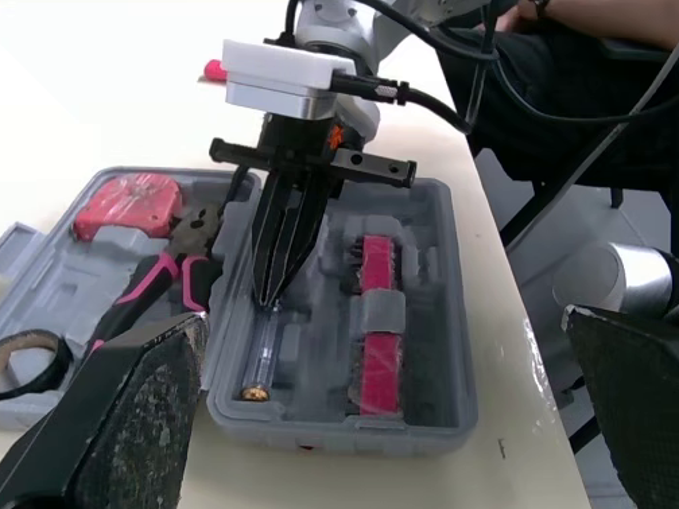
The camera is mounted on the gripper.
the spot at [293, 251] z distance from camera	279 millimeters
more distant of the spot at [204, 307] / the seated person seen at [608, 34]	the seated person seen at [608, 34]
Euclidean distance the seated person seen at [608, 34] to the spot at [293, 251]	747 millimeters
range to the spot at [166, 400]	79 millimeters
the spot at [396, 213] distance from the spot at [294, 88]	156 millimeters
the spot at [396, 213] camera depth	350 millimeters
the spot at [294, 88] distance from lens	210 millimeters
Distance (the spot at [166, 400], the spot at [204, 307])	192 millimeters
